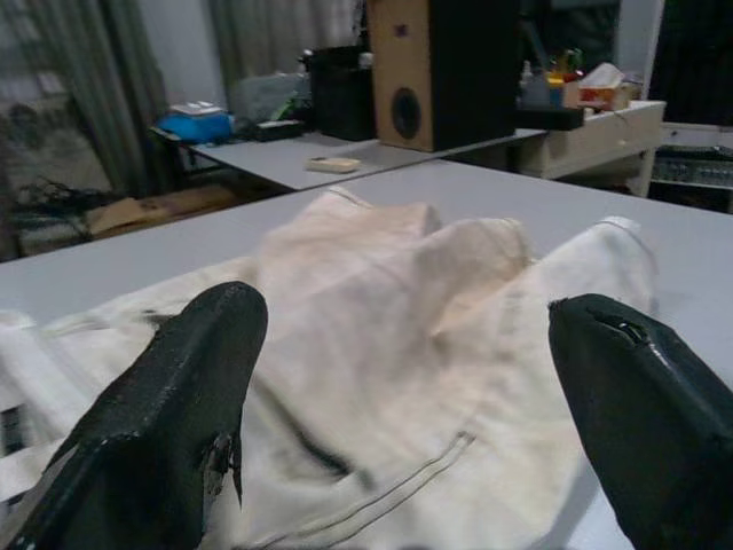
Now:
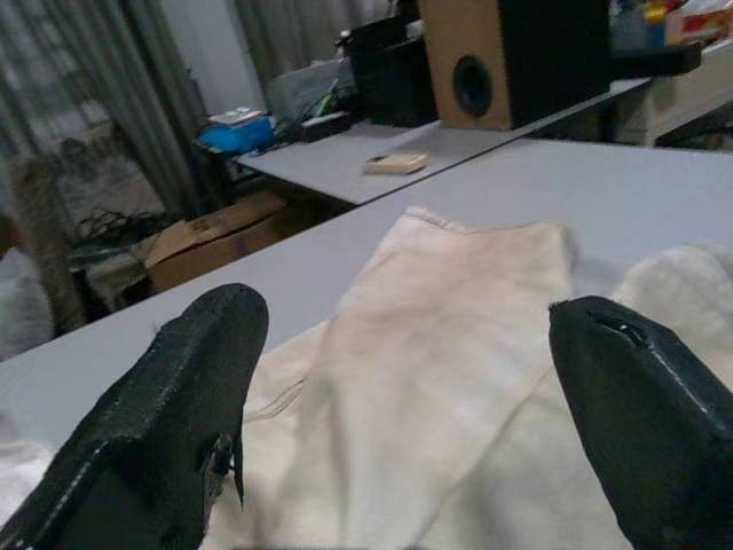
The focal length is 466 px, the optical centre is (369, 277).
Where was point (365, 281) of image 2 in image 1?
[290, 225]
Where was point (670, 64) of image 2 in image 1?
[560, 122]
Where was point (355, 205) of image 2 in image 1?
[294, 190]
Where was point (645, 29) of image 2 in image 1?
[548, 92]
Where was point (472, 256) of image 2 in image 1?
[370, 220]
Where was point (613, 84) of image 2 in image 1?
[517, 130]
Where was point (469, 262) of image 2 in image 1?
[366, 223]
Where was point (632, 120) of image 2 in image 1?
[532, 162]
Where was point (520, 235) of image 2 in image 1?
[406, 209]
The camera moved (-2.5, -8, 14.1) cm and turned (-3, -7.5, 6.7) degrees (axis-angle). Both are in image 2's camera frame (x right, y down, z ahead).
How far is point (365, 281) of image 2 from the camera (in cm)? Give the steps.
Match in image 1: (290, 225)
Lens distortion: small
Without the rotation = (290, 225) rotated by (3, 7.5, -6.7) degrees = (344, 207)
Parallax in y = 207 - 281 = -74 px
Pixels from centre = 207 - 277 = -70 px
Depth = (focal length × move down - pixels from centre × move ahead) / parallax = (466 × (-8) - (-70) × 14.1) / (-74) = (-3728 - (-987)) / (-74) = -2741 / (-74) = 37.0 cm
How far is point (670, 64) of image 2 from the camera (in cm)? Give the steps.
Match in image 1: (560, 122)
Lens distortion: small
Without the rotation = (560, 122) rotated by (3, 7.5, -6.7) degrees = (617, 56)
Parallax in x = 617 - 670 = -53 px
Pixels from centre = 617 - 369 = 248 px
Depth = (focal length × move right - pixels from centre × move ahead) / parallax = (466 × (-2.5) - 248 × 14.1) / (-53) = (-1165 - 3496.8) / (-53) = -4661.8 / (-53) = 88.0 cm
